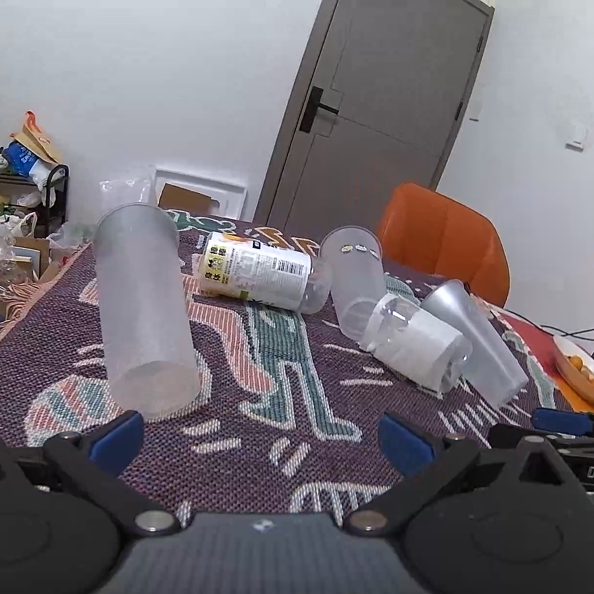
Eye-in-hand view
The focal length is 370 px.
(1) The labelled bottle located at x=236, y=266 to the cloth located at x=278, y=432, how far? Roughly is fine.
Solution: 16 cm.
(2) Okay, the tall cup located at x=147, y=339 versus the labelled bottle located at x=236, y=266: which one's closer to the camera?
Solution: The tall cup.
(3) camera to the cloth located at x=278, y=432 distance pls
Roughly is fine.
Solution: 25 cm.
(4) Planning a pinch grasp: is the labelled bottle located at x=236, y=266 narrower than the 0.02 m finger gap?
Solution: No.
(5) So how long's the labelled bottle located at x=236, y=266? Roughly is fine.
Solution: 13 cm.
